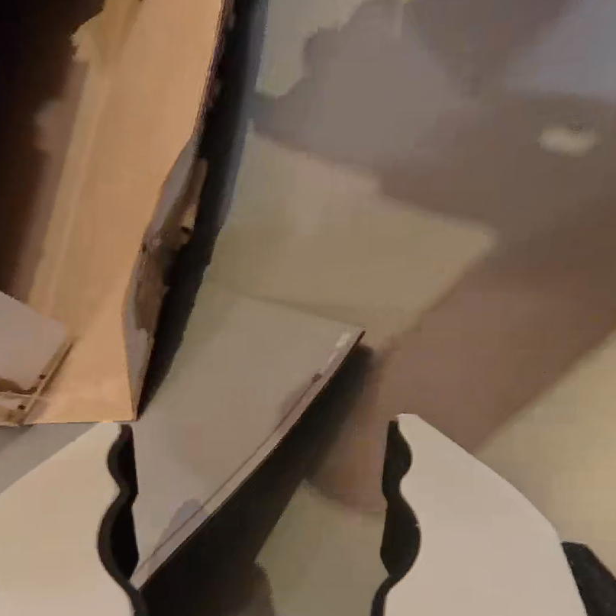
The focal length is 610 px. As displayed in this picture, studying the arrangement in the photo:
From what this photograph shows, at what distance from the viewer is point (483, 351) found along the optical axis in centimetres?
18.0

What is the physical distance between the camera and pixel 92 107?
1.050 ft

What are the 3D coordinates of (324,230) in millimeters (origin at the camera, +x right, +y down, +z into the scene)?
(4, -23, 227)

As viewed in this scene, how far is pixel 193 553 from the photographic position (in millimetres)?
187

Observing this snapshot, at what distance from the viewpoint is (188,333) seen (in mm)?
232

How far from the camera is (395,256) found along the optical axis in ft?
0.68

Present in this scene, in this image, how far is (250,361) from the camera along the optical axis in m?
0.21

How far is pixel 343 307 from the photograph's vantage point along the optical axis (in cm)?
20.8

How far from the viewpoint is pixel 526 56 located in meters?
0.22

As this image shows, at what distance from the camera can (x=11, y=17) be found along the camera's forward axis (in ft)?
1.30
